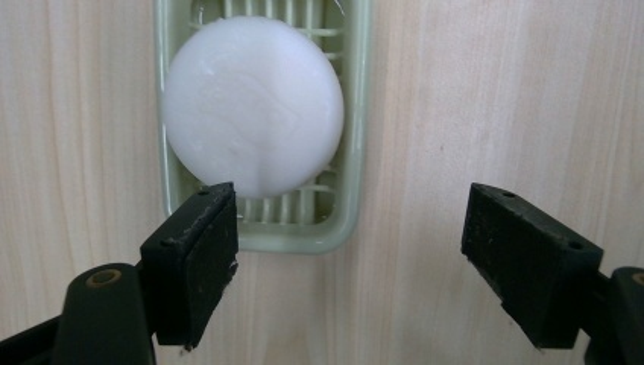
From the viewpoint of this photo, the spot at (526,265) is 2.9 inches away.
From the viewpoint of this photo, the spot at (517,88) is 6.3 inches away.
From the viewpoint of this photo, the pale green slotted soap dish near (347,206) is 5.5 inches away.
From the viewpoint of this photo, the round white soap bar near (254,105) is 4.4 inches away.
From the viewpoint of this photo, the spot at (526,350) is 7.4 inches away.
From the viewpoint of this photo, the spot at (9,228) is 7.1 inches away.
